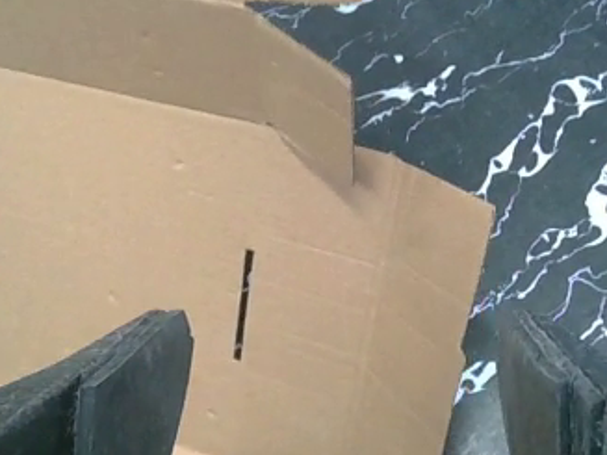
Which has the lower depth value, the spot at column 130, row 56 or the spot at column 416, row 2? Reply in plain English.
Closer: the spot at column 130, row 56

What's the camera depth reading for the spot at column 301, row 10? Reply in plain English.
The spot at column 301, row 10 sits about 19.5 in away.

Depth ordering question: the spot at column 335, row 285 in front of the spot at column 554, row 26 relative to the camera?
yep

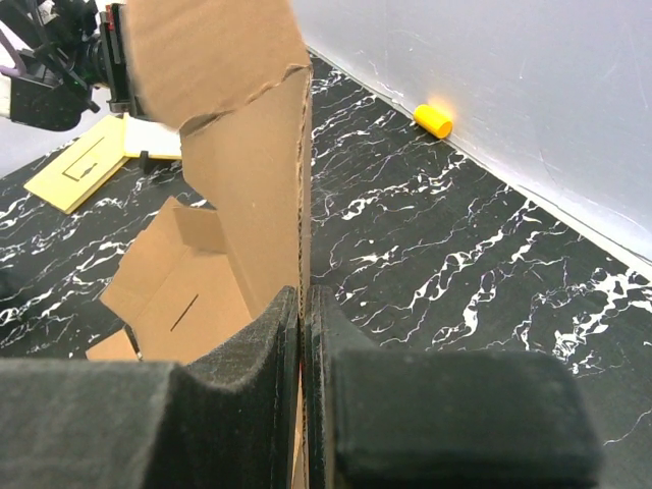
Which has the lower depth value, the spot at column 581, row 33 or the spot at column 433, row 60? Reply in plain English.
Closer: the spot at column 581, row 33

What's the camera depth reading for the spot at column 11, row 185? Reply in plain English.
The spot at column 11, row 185 sits about 30.7 in away.

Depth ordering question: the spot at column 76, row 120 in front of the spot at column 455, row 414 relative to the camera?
nope

